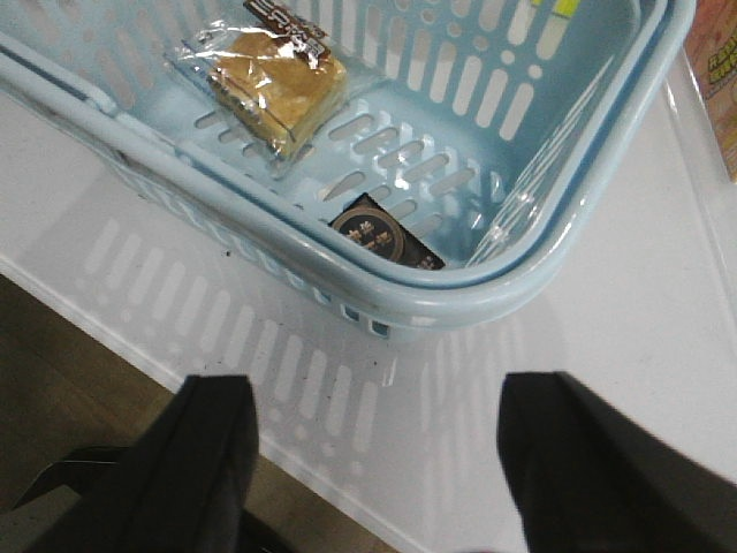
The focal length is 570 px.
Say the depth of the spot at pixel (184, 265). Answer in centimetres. roughly 38.8 centimetres
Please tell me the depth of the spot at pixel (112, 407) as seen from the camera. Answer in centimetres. roughly 105.1 centimetres
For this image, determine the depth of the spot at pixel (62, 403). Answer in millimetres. roughly 1050 millimetres
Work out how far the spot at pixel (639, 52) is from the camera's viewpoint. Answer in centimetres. roughly 23.6 centimetres
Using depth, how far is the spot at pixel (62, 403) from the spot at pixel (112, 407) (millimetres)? roughly 90 millimetres
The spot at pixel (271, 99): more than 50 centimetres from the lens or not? no
